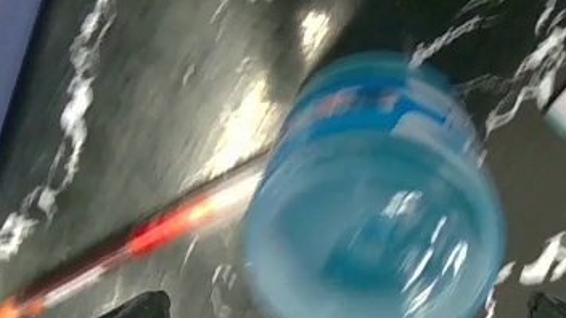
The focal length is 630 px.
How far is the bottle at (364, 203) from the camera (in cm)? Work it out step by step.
Actual span ≈ 6.2 cm
Edge pixels: (270, 164), (500, 260)
Apparent span = √((500 - 270)² + (260 - 164)²) = 249 px
Depth = focal length · actual span / apparent span = 630 · 6.2 / 249 = 15.7 cm
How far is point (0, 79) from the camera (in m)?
0.196
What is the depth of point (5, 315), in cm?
25.9
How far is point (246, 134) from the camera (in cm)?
21.8
